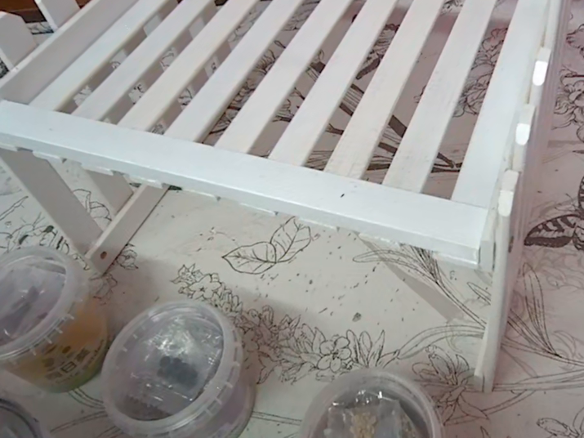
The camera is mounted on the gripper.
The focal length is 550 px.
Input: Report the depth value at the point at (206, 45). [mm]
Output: Close to 342 mm.
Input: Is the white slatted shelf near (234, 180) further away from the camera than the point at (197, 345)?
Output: nope
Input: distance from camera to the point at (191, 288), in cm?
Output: Roughly 41.7 cm.
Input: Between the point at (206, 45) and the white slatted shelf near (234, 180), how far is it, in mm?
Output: About 114 mm apart.
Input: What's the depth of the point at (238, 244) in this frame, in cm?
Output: The camera is 42.8 cm from the point at (238, 244).
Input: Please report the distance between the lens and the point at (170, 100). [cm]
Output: Estimated at 31.0 cm.
